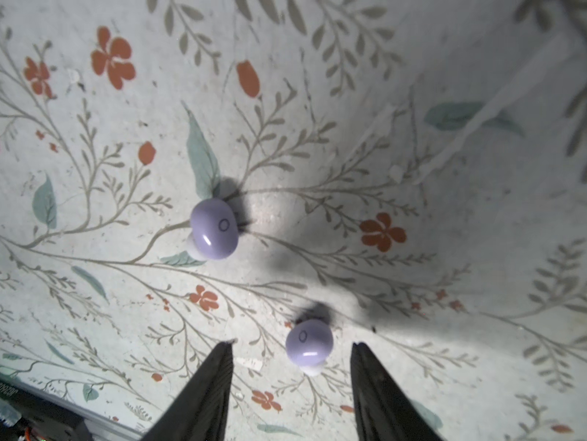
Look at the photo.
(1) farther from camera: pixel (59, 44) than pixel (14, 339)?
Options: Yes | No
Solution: No
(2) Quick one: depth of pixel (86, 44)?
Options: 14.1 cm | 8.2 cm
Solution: 8.2 cm
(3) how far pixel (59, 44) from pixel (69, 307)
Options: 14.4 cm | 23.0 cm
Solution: 14.4 cm
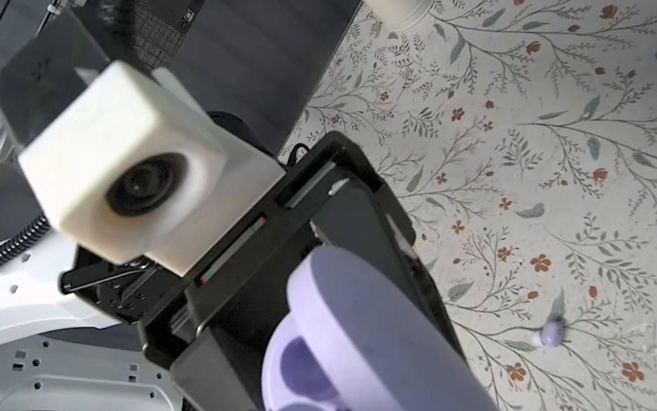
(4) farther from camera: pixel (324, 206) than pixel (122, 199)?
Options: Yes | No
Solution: Yes
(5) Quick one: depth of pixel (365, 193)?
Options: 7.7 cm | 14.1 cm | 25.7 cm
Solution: 14.1 cm
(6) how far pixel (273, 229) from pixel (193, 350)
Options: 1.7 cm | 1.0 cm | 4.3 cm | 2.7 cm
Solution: 4.3 cm
